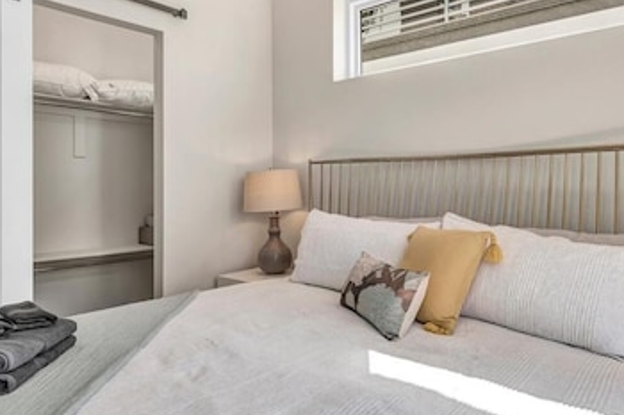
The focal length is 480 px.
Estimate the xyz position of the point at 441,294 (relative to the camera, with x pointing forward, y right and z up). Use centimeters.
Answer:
(165, 47, -31)

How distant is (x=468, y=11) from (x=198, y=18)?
1676 millimetres

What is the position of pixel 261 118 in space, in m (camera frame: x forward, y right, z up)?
(3.46, -0.33, 0.64)

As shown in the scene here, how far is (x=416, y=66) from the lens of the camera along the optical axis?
2.61 metres

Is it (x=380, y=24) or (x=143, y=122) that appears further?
(x=143, y=122)

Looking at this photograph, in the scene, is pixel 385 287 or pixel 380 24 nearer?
pixel 385 287

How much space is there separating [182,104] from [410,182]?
1.48 meters

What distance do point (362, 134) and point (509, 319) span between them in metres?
1.62

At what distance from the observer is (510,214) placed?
2190mm

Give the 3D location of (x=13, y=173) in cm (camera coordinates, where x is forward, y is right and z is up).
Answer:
(237, -133, 16)

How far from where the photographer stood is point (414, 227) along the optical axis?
2.10m

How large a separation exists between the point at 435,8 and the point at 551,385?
2.27 meters

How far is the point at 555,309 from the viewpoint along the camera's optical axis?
57.3 inches

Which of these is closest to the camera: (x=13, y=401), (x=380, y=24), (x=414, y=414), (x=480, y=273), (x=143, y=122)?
(x=414, y=414)

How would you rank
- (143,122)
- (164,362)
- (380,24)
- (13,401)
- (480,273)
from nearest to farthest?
(13,401), (164,362), (480,273), (380,24), (143,122)

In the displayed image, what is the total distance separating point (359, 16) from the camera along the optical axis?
312 centimetres

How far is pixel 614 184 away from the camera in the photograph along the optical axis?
73.0 inches

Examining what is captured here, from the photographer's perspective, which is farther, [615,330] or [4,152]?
[4,152]

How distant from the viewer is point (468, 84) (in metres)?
2.39

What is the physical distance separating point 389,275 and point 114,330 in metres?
0.98

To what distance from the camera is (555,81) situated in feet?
6.74

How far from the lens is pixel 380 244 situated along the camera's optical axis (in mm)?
2089

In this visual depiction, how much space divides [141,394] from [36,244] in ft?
9.35
